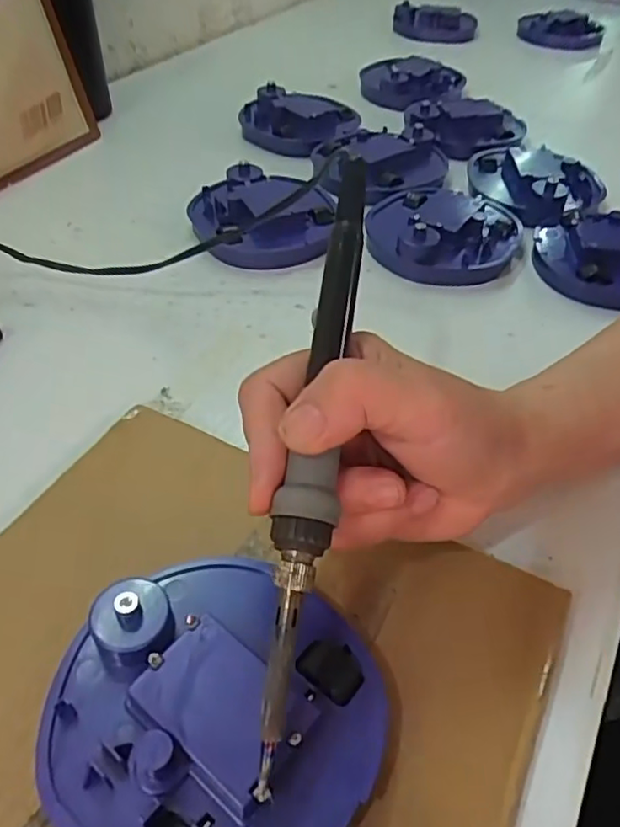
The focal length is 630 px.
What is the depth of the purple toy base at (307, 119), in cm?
58.3
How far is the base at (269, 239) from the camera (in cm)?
46.2
